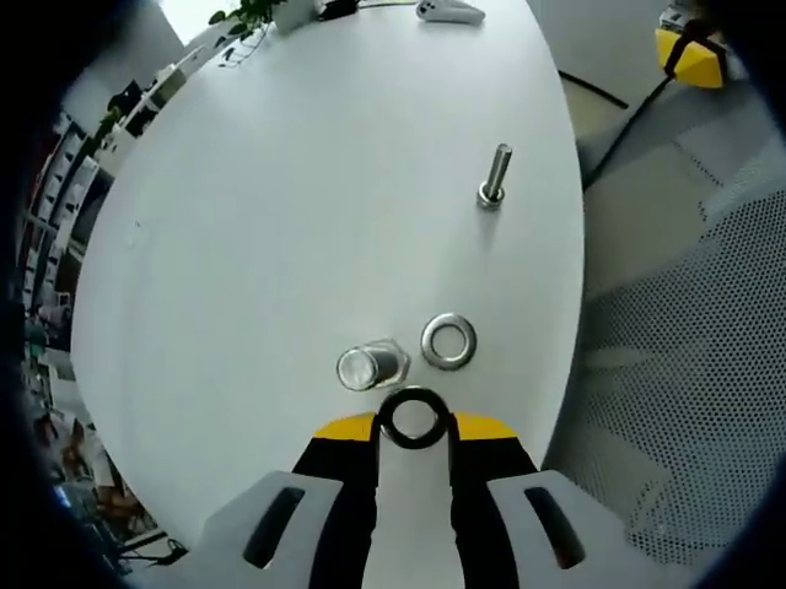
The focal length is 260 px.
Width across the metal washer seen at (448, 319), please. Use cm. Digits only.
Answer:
3.7
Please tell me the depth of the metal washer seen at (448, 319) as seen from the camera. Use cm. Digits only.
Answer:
17.4
